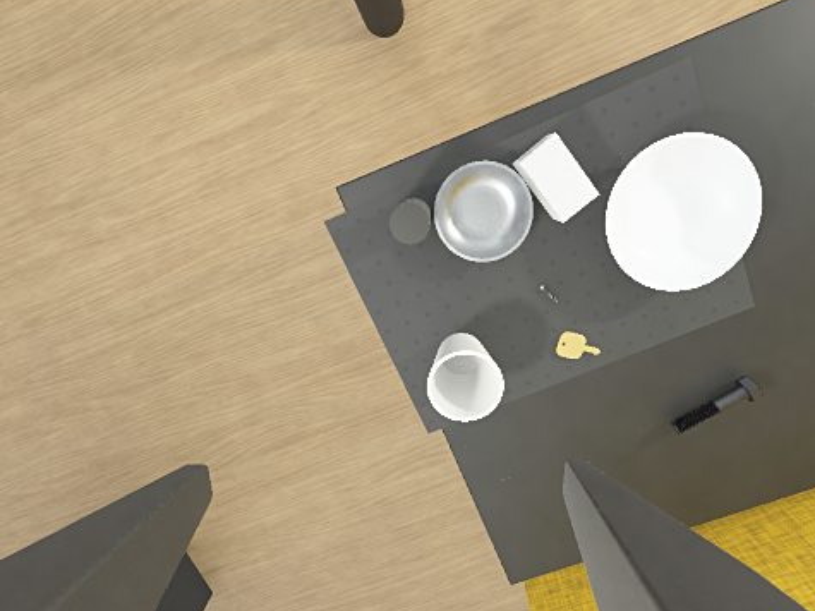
- Tell me how to nudge the arm so it's aiming right at the point at (x=543, y=120). Measure in inches. No need to be exact.
- right: 4 in and up: 4 in
- Tell me how to nudge the arm so it's aiming right at the block. Measure in inches. No need to be exact.
- right: 5 in and up: 2 in
- Tell me how to nudge the arm so it's aiming right at the bowl @ (x=482, y=211). Measure in inches. No need to be exact.
- right: 2 in and up: 1 in
